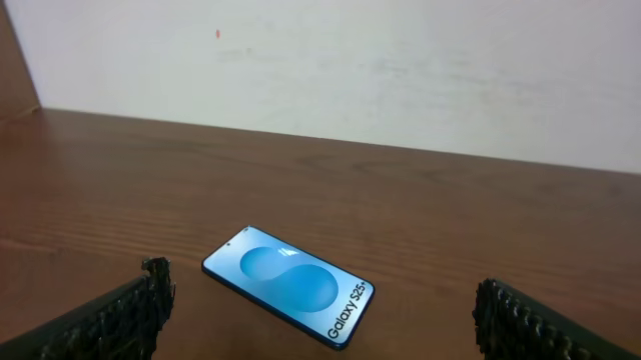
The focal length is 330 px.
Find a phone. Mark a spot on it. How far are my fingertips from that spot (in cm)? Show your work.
Where the fingertips would meet: at (319, 295), depth ≈ 9.5 cm
Phone: at (310, 293), depth ≈ 29.9 cm
Forward = object depth − fingertip depth = 29.9 − 9.5 = 20.4 cm
Right of the fingertips ≈ -1.0 cm
Down from the fingertips ≈ 7.1 cm
Total distance = √(forward² + right² + down²) = √(20.4² + (-1.0)² + 7.1²) = 21.6 cm
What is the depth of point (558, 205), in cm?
48.3
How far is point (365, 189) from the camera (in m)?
0.471
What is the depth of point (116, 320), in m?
0.076
